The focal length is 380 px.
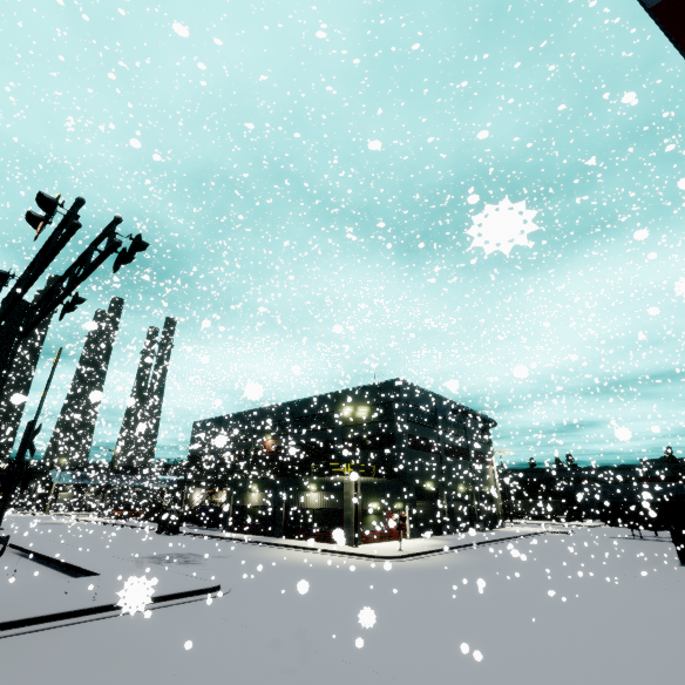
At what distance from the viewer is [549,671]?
8591mm

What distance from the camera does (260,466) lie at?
50016mm

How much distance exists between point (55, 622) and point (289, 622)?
6.59 meters

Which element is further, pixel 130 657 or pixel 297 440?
pixel 297 440

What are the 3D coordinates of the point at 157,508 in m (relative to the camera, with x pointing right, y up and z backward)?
(-23.32, -20.79, -47.37)

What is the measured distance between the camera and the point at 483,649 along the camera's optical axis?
9.77 meters

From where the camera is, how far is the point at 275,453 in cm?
4894

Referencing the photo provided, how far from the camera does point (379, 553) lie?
24.9 m

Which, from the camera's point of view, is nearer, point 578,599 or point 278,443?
point 578,599

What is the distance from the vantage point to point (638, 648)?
10145 millimetres

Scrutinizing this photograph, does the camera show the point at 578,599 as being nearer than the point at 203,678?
No

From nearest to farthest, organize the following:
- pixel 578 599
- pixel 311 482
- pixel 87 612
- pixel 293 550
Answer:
pixel 87 612, pixel 578 599, pixel 293 550, pixel 311 482

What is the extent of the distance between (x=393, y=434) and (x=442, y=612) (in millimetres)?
25850

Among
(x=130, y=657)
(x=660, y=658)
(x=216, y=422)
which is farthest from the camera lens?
(x=216, y=422)

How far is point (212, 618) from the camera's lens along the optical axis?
38.2 ft

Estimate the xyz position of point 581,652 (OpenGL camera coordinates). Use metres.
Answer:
(5.86, -7.62, -9.71)

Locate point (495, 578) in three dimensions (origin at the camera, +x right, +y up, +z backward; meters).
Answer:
(7.35, -11.35, -18.76)

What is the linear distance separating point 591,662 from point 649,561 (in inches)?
903

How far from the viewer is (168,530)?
120 feet

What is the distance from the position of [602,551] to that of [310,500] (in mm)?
23190

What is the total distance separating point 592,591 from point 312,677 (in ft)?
47.3

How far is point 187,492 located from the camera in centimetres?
5932

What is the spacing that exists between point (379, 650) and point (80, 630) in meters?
8.10
